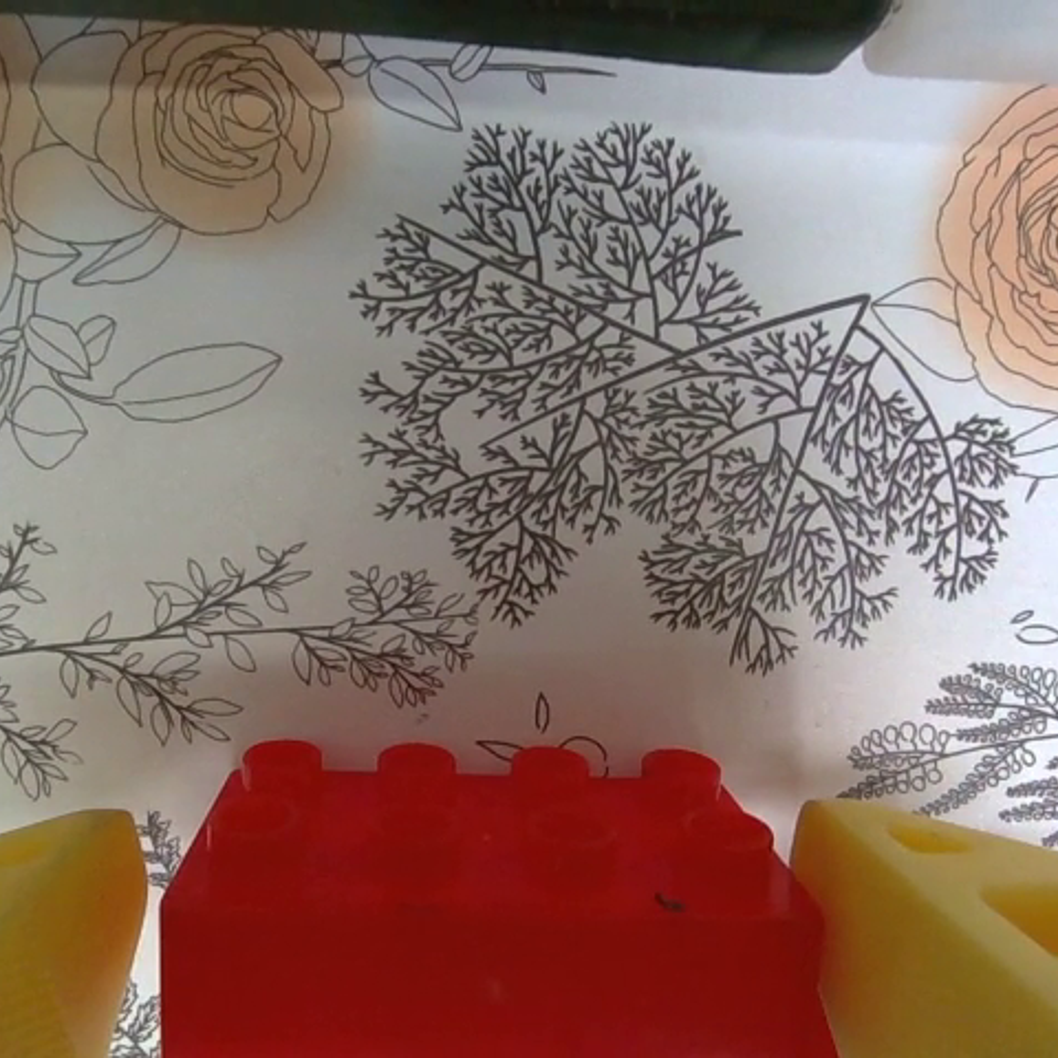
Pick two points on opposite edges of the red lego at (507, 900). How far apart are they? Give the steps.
Physical size ≈ 6.4 cm
Edges: (164, 900), (812, 900)
Apparent size = 812 - 164 = 648 px
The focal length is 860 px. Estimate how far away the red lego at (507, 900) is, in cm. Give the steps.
Distance from the camera = focal length × physical size / apparent size = 860 × 6.4 / 648 = 8.5 cm
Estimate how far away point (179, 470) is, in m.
0.105
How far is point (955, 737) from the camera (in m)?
0.112
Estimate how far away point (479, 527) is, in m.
0.107
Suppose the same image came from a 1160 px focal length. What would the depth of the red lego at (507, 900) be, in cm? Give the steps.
Distance from the camera = focal length × physical size / apparent size = 1160 × 6.4 / 648 = 11.5 cm
